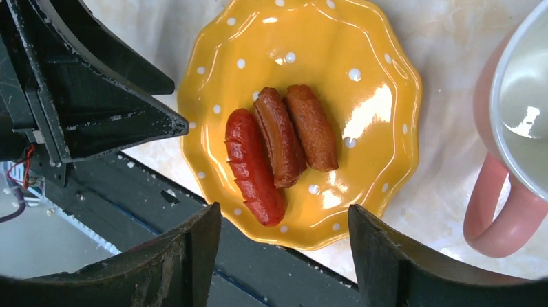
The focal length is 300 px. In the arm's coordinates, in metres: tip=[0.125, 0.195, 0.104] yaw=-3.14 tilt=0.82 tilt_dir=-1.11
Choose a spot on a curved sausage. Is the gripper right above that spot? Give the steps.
Curved sausage: pixel (264, 202)
Going straight down, the gripper lands at: (333, 178)
Offset right in the image ≈ -0.047 m
Offset up in the image ≈ -0.019 m
Image right, in the arm's axes = (cos(yaw), sin(yaw)) = (cos(-3.14), sin(-3.14)) = (-1.000, -0.002)
Image up, in the arm's axes = (-sin(yaw), cos(yaw)) = (0.002, -1.000)
Move = offset right · image right + offset up · image up = -0.047 · (-1.000, -0.002) + (-0.019) · (0.002, -1.000) = (0.047, 0.019) m
New position = tip + move = (0.125, 0.195) + (0.047, 0.019) = (0.172, 0.214) m
Length of the move = √(0.047² + 0.019²) = 0.051 m
Lined up (within 0.02 m)? 0.051 ≥ 0.02, so no
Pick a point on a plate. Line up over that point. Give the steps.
Plate: pixel (278, 44)
Going straight down, the gripper lands at: (333, 178)
Offset right in the image ≈ -0.044 m
Offset up in the image ≈ 0.100 m
Image right, in the arm's axes = (cos(yaw), sin(yaw)) = (cos(-3.14), sin(-3.14)) = (-1.000, -0.002)
Image up, in the arm's axes = (-sin(yaw), cos(yaw)) = (0.002, -1.000)
Move = offset right · image right + offset up · image up = -0.044 · (-1.000, -0.002) + 0.100 · (0.002, -1.000) = (0.044, -0.100) m
New position = tip + move = (0.125, 0.195) + (0.044, -0.100) = (0.169, 0.095) m
Length of the move = √(0.044² + (-0.100)²) = 0.109 m
Lined up before the move (within 0.02 m)? 0.109 ≥ 0.02, so no
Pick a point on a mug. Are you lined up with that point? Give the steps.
Mug: pixel (529, 84)
Going straight down, the gripper lands at: (333, 178)
Offset right in the image ≈ 0.116 m
Offset up in the image ≈ 0.066 m
Image right, in the arm's axes = (cos(yaw), sin(yaw)) = (cos(-3.14), sin(-3.14)) = (-1.000, -0.002)
Image up, in the arm's axes = (-sin(yaw), cos(yaw)) = (0.002, -1.000)
Move = offset right · image right + offset up · image up = 0.116 · (-1.000, -0.002) + 0.066 · (0.002, -1.000) = (-0.116, -0.066) m
New position = tip + move = (0.125, 0.195) + (-0.116, -0.066) = (0.009, 0.129) m
Length of the move = √((-0.116)² + (-0.066)²) = 0.133 m
Lined up (within 0.02 m)? 0.133 ≥ 0.02, so no
